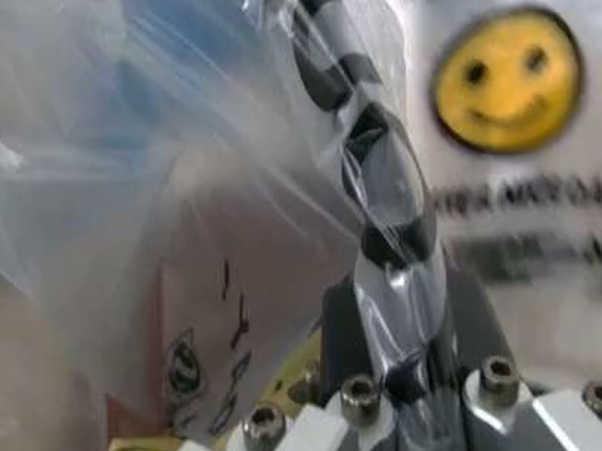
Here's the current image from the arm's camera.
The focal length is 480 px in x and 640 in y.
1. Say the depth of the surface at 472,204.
It's 41.4 centimeters away.
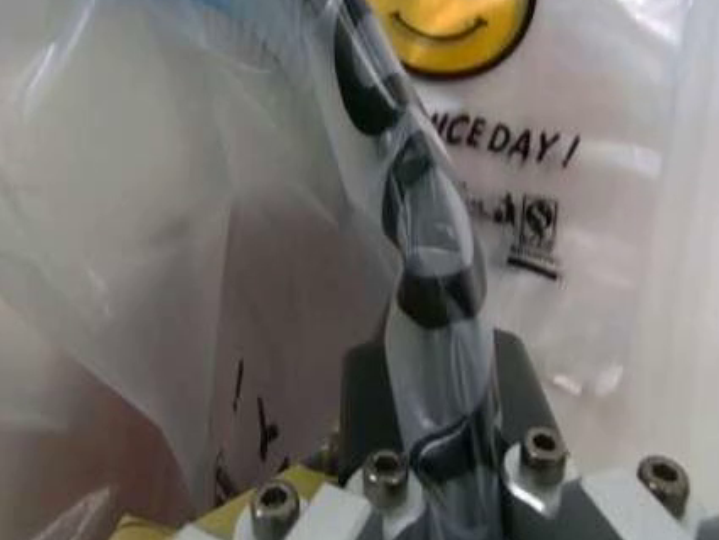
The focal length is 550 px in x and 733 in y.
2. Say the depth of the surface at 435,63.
It's 38.5 centimeters away.
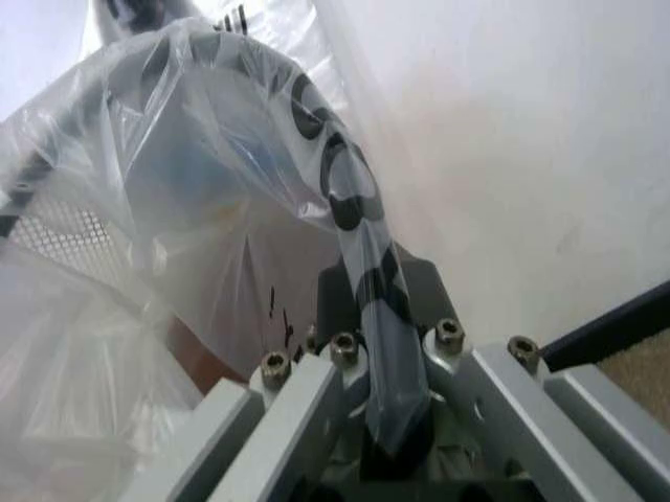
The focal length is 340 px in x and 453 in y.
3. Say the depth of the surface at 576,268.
It's 41.7 centimeters away.
